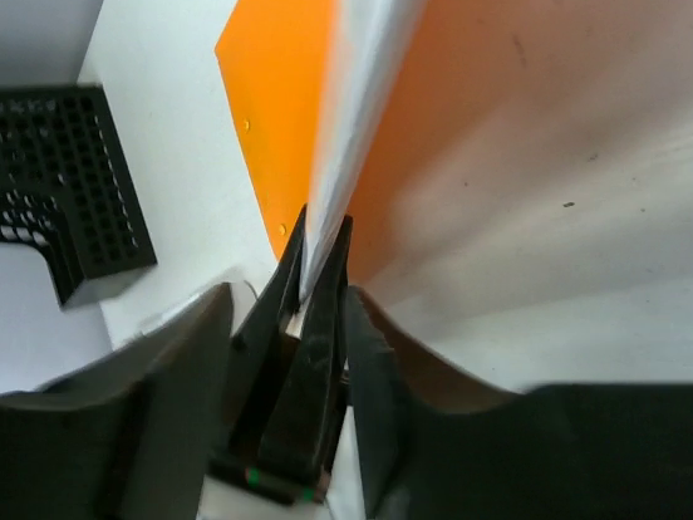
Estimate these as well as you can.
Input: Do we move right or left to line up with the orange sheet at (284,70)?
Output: My answer: left.
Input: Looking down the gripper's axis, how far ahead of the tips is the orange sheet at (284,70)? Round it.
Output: Estimated 22cm.
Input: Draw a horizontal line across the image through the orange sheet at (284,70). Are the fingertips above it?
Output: No.
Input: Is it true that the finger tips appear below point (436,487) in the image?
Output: No.
